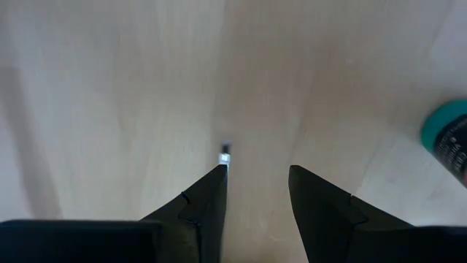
Prompt: Move the jaws to point at the teal paint pot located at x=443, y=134: how far each way?
(A) 9.0cm to the right, 1.6cm up
(B) 9.0cm to the left, 1.6cm up
Response: A

Prompt: how much further forward from the jaw tips to the teal paint pot
Response: 1.0cm

